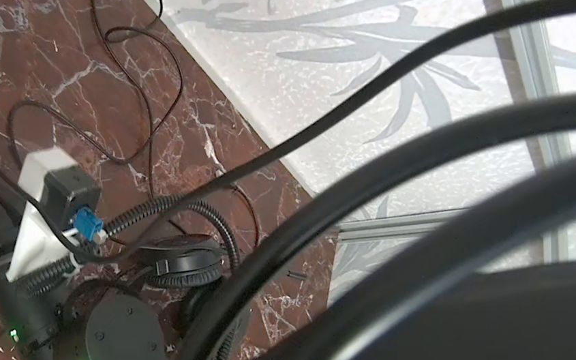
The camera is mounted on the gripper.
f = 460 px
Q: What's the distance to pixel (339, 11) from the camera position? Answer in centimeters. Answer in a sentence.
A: The range from the camera to pixel (339, 11) is 70.1 cm.
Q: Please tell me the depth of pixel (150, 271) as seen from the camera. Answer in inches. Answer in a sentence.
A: In camera coordinates, pixel (150, 271) has a depth of 19.9 in.
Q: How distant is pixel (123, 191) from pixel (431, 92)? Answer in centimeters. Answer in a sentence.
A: Between pixel (431, 92) and pixel (123, 191), the distance is 48.8 cm.
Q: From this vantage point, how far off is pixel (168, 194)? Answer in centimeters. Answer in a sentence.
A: Pixel (168, 194) is at a depth of 63.2 cm.
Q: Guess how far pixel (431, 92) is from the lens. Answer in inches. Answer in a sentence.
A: The distance between the lens and pixel (431, 92) is 31.4 in.
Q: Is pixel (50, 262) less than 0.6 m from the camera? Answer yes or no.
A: yes
